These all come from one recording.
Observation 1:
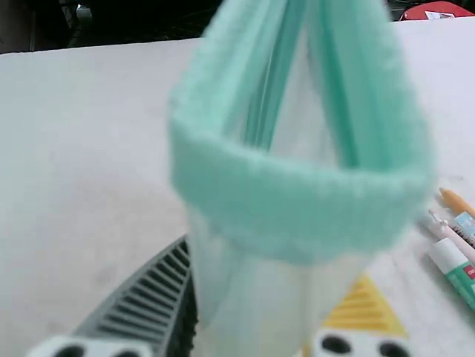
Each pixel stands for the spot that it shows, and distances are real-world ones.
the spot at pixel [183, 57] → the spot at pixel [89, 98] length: 12 cm
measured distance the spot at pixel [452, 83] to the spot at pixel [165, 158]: 34 cm
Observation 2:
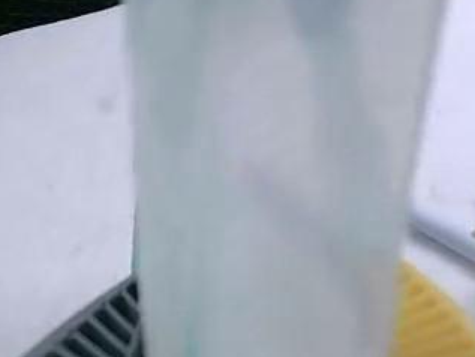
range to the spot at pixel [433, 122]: 38 cm
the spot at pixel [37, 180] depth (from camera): 35 cm
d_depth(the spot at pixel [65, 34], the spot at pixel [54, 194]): 10 cm
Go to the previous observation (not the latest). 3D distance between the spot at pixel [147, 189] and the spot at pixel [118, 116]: 10 cm
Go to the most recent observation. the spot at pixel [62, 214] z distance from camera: 34 cm
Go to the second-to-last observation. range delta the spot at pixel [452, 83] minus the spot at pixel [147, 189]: 11 cm
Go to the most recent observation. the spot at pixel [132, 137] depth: 38 cm
